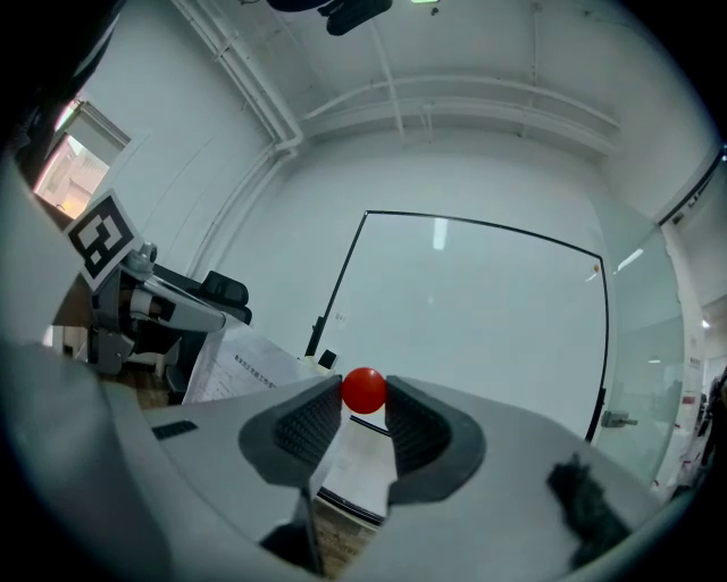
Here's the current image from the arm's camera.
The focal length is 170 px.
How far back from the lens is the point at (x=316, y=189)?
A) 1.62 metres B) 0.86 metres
A
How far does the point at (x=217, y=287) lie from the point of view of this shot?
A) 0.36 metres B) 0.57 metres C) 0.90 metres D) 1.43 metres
C
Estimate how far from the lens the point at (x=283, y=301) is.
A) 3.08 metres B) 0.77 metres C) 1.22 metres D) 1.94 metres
C
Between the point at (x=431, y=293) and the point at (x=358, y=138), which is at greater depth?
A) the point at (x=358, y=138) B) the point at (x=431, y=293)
A
